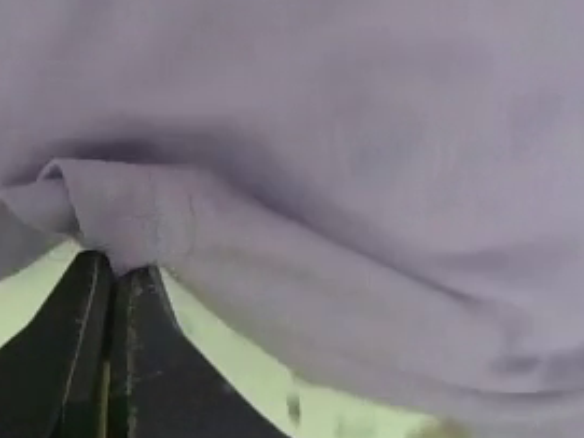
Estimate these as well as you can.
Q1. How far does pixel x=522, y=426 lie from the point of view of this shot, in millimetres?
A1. 243

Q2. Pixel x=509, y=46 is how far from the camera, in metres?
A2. 0.201

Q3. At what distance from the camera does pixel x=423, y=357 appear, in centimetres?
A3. 22.0

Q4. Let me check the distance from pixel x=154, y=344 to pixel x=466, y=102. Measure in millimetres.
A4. 124

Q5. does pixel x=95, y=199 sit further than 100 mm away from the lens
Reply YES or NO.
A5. YES.

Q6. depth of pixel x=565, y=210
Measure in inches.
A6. 8.7

